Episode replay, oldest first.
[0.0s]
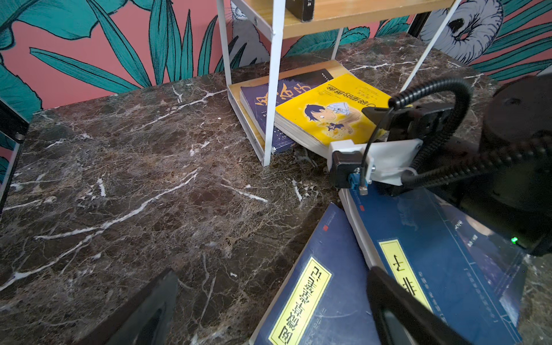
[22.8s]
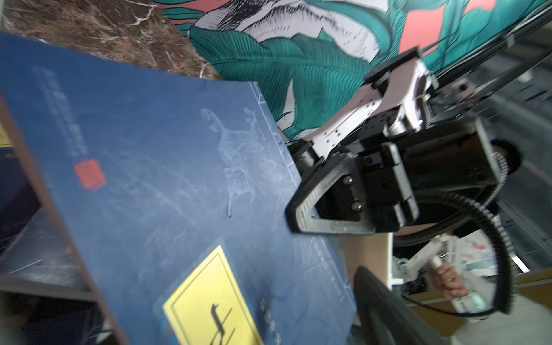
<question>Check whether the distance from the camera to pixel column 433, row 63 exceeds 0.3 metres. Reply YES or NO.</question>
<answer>YES</answer>
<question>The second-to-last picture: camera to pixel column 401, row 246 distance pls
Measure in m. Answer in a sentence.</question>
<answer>I'd say 0.232 metres.</answer>
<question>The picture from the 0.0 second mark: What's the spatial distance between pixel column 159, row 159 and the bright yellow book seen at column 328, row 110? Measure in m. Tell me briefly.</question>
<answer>Approximately 0.310 metres.</answer>
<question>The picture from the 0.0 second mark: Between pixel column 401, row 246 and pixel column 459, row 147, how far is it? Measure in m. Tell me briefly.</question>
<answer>About 0.120 metres.</answer>
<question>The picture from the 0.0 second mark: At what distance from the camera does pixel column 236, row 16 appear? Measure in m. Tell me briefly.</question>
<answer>0.468 metres.</answer>
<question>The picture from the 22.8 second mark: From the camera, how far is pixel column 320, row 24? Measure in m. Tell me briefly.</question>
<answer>Somewhere near 0.586 metres.</answer>
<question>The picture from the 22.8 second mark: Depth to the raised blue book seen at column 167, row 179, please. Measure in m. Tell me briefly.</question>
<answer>Around 0.083 metres.</answer>
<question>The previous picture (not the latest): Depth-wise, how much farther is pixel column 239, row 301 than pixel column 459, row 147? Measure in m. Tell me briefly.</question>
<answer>0.053 metres farther.</answer>
